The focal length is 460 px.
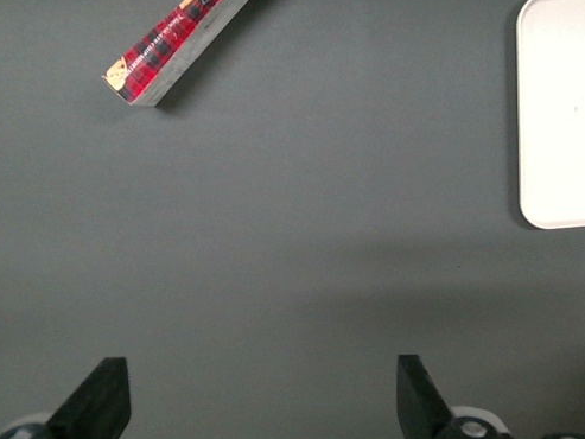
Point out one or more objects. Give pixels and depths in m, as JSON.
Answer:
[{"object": "cookie box", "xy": [202, 16], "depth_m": 0.440}]

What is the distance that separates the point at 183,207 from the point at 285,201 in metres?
0.124

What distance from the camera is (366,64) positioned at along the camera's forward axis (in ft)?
1.699

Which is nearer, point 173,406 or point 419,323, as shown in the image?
point 419,323

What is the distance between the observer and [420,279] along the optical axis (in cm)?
56.1

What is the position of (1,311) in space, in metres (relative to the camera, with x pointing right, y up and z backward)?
(-0.374, -0.118, -0.592)

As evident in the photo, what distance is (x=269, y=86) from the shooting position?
1.730ft

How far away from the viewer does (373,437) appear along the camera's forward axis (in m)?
0.604

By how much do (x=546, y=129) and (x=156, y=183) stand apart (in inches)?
18.10

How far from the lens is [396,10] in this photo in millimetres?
505

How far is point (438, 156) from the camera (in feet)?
1.749

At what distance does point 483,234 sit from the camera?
0.548m

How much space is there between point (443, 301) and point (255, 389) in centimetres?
26.3

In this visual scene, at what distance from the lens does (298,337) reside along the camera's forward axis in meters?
0.582

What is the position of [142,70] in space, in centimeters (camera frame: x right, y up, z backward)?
(-14.8, 14.7, -45.1)

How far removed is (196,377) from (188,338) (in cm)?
5.5
